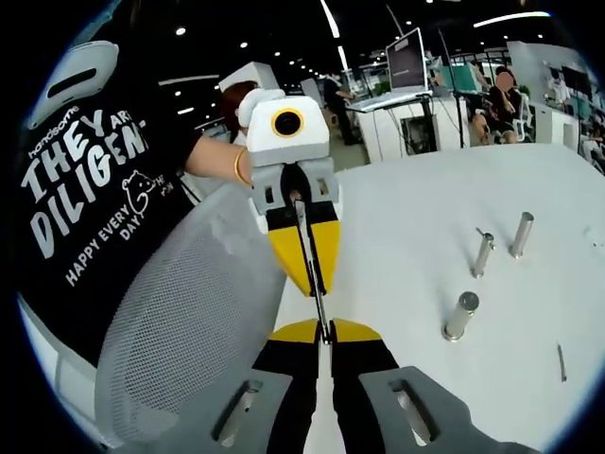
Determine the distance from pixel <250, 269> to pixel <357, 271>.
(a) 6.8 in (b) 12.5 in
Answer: a
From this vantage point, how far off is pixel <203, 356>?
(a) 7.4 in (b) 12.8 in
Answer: a
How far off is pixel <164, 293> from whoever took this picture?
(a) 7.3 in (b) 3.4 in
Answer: a
